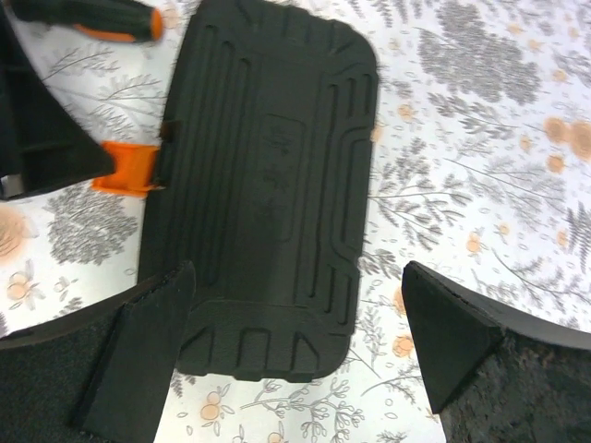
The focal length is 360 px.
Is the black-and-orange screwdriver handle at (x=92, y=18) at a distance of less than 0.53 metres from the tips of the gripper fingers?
yep
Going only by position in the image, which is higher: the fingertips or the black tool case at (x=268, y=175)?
the black tool case at (x=268, y=175)
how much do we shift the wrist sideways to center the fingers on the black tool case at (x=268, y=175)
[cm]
left: 1.8 centimetres
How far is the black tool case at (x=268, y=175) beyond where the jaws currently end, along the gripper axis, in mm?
84 millimetres
